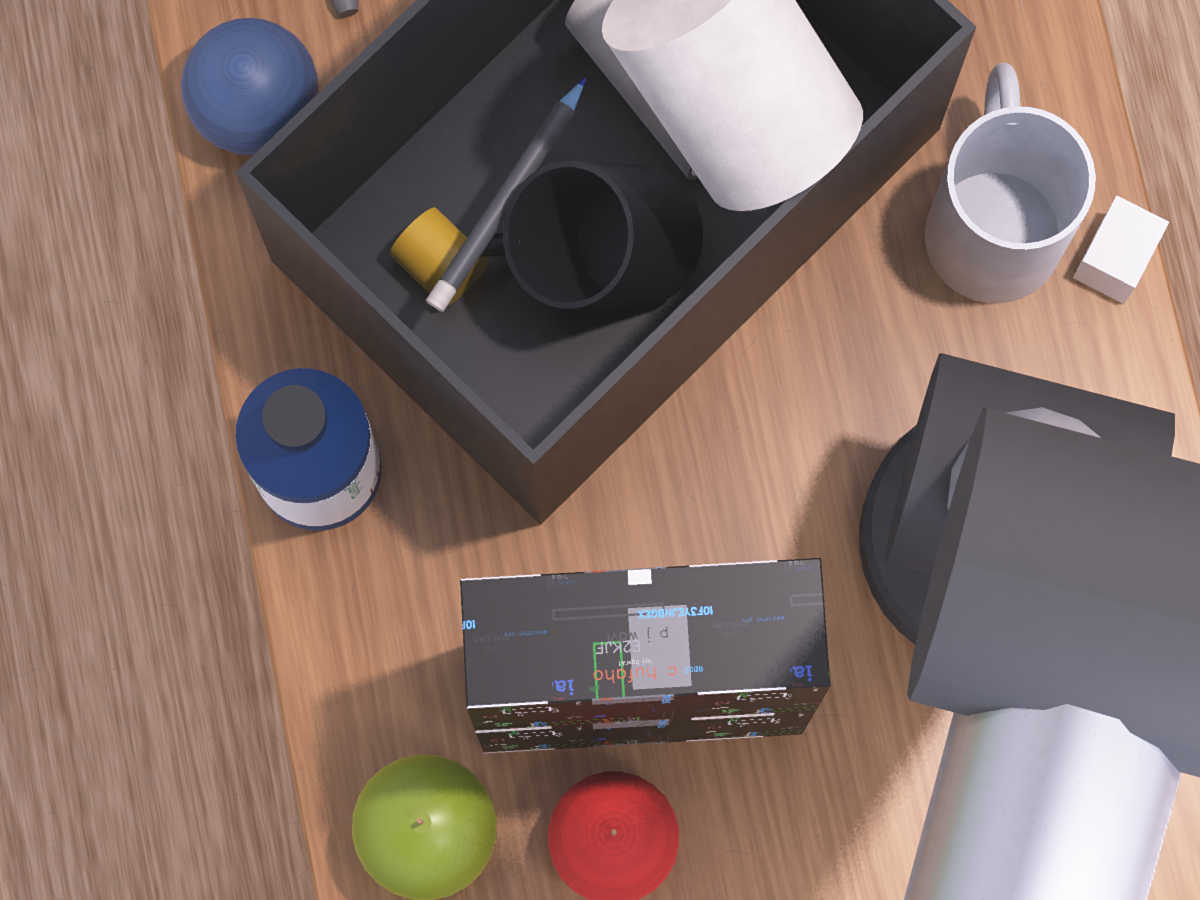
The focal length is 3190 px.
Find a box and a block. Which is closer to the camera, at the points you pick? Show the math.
Box: pixel (644, 654), depth ≈ 142.7 cm
Block: pixel (1120, 250), depth ≈ 164.2 cm
Comparison: 142.7 < 164.2
Closer: box
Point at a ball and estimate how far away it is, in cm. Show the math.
Position in the image: (246, 83)
Edge pixels: (195, 126), (292, 34)
Apparent span = √((292 - 195)² + (126 - 34)²) = 134 px
Physical span ≈ 6.9 cm
Distance from the camera = focal length · physical span / apparent span = 3190 · 6.9 / 134 = 164.3 cm
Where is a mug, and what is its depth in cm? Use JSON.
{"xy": [1008, 198], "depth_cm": 168.0}
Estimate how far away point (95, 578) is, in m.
2.275
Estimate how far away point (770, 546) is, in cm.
164.9
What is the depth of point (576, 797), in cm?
157.5
